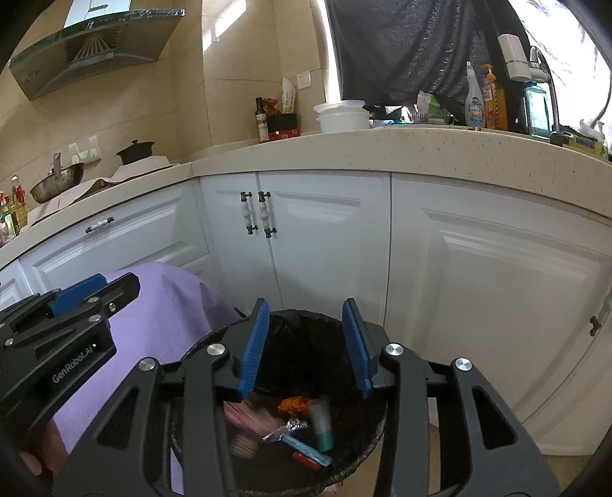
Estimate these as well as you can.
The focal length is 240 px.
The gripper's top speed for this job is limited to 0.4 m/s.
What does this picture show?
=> A black gripper with blue-padded fingers is held over a black-lined bin containing assorted items, in a kitchen with white cabinets and a pale speckled countertop.
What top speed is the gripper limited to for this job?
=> The gripper is limited to a top speed of 0.4 m/s.
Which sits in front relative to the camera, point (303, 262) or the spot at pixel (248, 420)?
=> the spot at pixel (248, 420)
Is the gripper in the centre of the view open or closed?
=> Open
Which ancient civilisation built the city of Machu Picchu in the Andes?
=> Machu Picchu was built by the Inca.
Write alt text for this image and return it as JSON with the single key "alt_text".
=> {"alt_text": "Wide-angle view of a kitchen with white cabinets, a cluttered countertop and a robotic gripper above a bin"}
